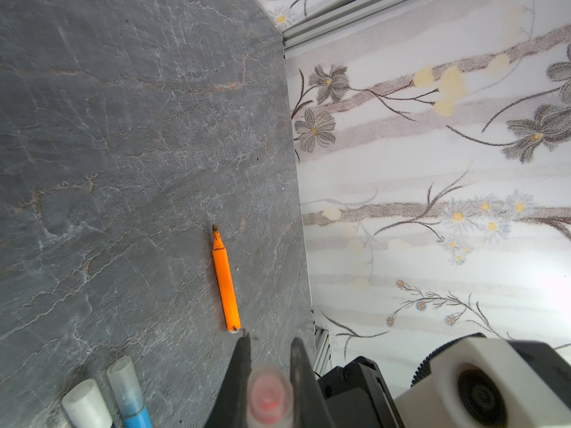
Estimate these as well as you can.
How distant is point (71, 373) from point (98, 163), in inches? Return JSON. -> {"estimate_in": 5.0}
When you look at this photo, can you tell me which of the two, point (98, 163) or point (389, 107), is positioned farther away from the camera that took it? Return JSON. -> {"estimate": "point (389, 107)"}
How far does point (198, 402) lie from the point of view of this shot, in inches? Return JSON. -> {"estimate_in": 9.2}
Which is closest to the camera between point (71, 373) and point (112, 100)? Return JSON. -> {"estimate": "point (71, 373)"}
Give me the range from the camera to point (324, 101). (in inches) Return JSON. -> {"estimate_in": 23.3}
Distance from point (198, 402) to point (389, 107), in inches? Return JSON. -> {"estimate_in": 23.4}
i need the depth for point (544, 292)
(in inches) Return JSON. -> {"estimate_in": 20.1}
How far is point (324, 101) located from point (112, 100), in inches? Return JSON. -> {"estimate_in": 20.0}
